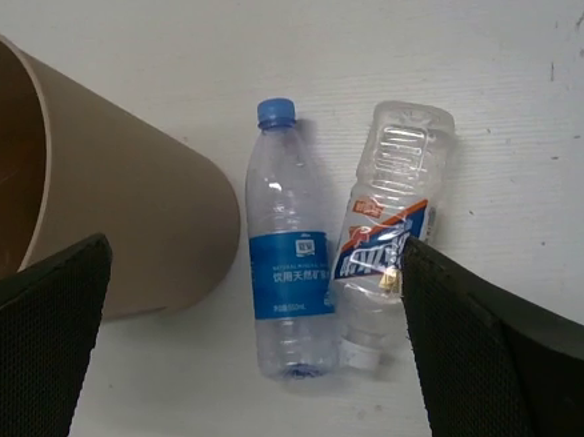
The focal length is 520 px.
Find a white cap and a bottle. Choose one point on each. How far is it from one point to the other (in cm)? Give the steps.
White cap: pixel (360, 357), depth ≈ 38.6 cm
Bottle: pixel (295, 313), depth ≈ 38.8 cm
Gap in the image plane ≈ 5.8 cm
Depth gap = 38.8 − 38.6 = 0.2 cm
Distance = √(gap in the image plane² + depth gap²) = √(5.8² + 0.2²) = 5.8 cm
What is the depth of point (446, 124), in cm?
39.6
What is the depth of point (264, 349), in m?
0.408
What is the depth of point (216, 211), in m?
0.432
